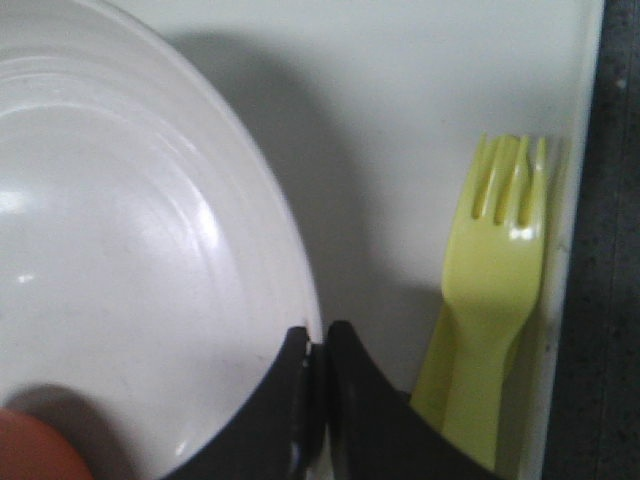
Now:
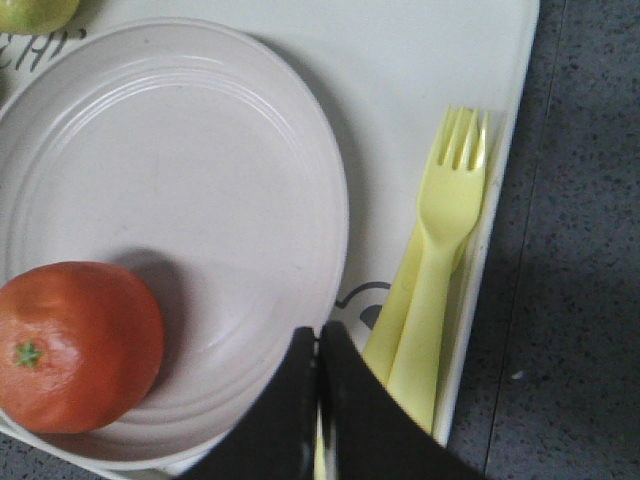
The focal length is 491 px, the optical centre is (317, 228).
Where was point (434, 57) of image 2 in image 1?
[456, 67]
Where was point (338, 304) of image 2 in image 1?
hidden
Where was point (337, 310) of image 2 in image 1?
hidden
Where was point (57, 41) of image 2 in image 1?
out of view
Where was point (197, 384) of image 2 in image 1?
out of view
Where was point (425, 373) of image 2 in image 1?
out of view
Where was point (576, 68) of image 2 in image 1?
out of view
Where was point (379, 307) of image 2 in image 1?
hidden
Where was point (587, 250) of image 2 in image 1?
out of view
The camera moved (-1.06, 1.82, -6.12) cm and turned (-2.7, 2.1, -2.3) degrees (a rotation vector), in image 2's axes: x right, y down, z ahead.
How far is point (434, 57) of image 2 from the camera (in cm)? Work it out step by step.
Match in image 1: (456, 67)
Lens distortion: small
With the camera's turn undone = (456, 67) rotated by (2.7, -2.1, 2.3) degrees = (446, 48)
Shift in x = 446 − 434 = 12 px
Pixels from centre = 446 − 317 = 129 px
Depth = (focal length × move right − pixels from centre × move ahead) ÷ shift = (491 × (-1.06) − 129 × (-6.12)) ÷ 12 = (-520.46 − (-789.48)) ÷ 12 = 269.02 ÷ 12 = 22.4 cm
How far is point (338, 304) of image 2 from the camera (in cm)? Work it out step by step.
Match in image 1: hidden, so can't triangulate
Depth by eye ≈ 21.1 cm
